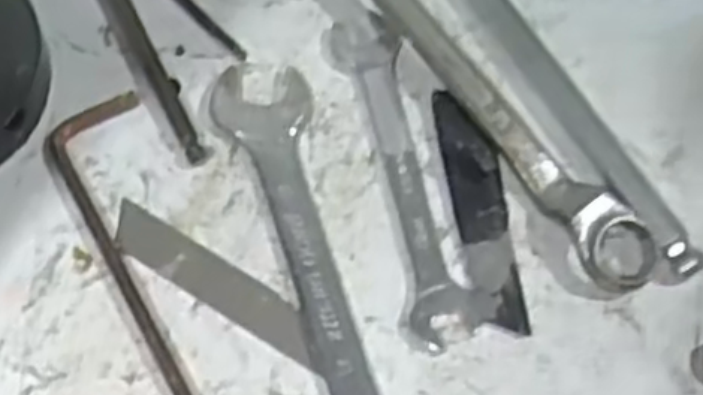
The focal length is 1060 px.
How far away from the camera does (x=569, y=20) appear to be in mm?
442

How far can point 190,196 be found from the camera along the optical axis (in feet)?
1.322

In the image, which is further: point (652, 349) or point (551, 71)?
point (551, 71)

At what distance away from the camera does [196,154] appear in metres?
0.408

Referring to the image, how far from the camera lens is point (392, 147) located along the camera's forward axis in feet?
1.340

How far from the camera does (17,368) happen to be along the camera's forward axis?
37.2 cm

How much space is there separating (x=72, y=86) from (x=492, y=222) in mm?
174

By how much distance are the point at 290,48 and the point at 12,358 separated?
6.35 inches

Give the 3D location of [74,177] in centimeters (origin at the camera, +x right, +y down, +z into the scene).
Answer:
(-10.5, -0.8, 40.3)

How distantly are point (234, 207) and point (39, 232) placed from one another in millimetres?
72

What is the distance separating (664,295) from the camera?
389 mm

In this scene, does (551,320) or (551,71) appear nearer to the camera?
(551,320)

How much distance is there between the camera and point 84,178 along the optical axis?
403 mm

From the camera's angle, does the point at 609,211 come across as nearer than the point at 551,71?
Yes

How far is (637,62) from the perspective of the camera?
1.416 feet

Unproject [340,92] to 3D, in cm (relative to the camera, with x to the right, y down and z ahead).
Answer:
(-0.4, -4.2, 42.4)

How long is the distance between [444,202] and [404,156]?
24 mm

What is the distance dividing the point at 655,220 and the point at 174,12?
0.209 metres

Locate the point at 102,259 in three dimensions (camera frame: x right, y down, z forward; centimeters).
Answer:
(-9.1, 2.3, 39.0)

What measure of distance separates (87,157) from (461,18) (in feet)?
0.532

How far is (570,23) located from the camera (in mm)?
441
